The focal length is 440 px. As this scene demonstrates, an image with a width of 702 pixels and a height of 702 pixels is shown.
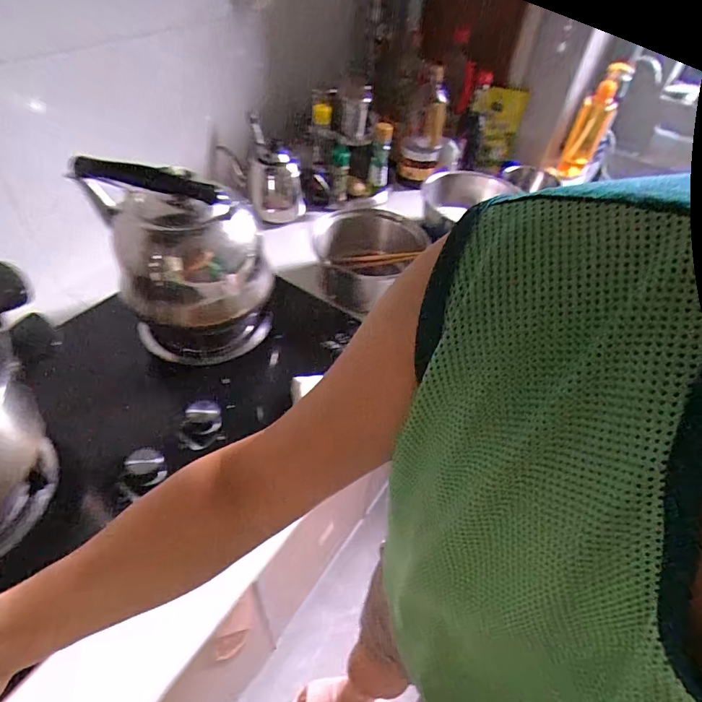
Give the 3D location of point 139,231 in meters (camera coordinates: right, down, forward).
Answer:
(-0.273, -0.154, 0.575)

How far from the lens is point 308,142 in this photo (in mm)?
995

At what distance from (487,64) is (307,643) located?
1519mm

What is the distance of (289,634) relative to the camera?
1.124 m

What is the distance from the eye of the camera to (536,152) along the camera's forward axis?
1.293 metres

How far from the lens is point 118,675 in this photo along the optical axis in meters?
0.496

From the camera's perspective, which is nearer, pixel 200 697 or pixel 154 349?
pixel 154 349

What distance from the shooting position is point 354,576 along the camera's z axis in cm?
122.5

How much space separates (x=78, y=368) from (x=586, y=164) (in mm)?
1415

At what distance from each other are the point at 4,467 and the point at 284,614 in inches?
34.44

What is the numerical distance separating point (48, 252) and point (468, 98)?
3.239ft

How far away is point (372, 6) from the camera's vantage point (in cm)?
105.3

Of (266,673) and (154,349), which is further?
(266,673)

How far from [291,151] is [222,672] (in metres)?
1.204

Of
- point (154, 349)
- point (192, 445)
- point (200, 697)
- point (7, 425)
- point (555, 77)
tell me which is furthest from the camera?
point (555, 77)

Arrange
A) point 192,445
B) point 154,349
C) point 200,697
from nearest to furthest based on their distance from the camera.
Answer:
point 192,445 < point 154,349 < point 200,697

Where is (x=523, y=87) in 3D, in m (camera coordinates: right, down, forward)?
(0.474, -0.721, 1.218)

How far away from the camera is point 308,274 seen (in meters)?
0.903

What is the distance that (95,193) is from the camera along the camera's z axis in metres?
0.631

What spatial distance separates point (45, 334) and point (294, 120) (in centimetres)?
80.5

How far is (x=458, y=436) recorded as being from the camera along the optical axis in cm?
27.0

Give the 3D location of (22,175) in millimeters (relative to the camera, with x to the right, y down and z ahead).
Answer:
(-449, -240, 607)
